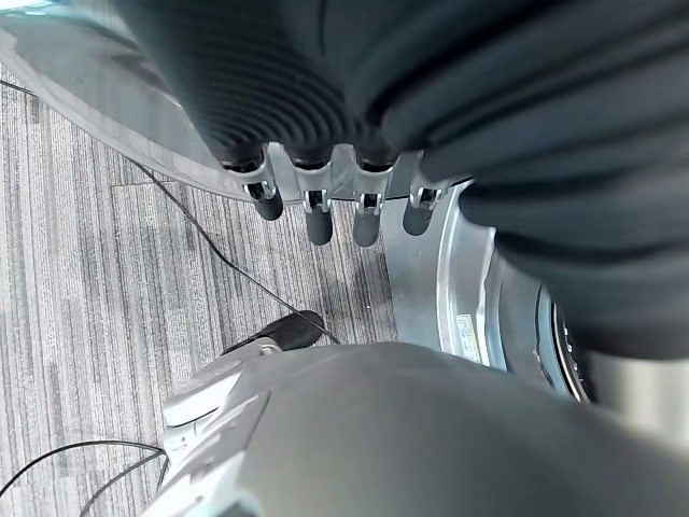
I want the one farther from the camera, the spot at 534,276 or the spot at 124,381. Answer in a sentence. -> When the spot at 534,276 and the spot at 124,381 are compared by camera distance, the farther is the spot at 124,381.
how far between the spot at 85,234 and the spot at 107,374
Answer in a sentence. -> The vector from the spot at 85,234 to the spot at 107,374 has a length of 252 mm.
how far is the spot at 534,276 from the spot at 30,291 in real life
Answer in a sentence. -> The distance of the spot at 30,291 from the spot at 534,276 is about 777 mm.
What is the distance between the camera and the spot at 85,234? Answer in a sentence. -> The spot at 85,234 is at a depth of 600 mm.
Kindly provide the distance between the spot at 36,141 and the spot at 124,381. Answer in a sentence. -> The actual distance between the spot at 36,141 and the spot at 124,381 is close to 461 mm.
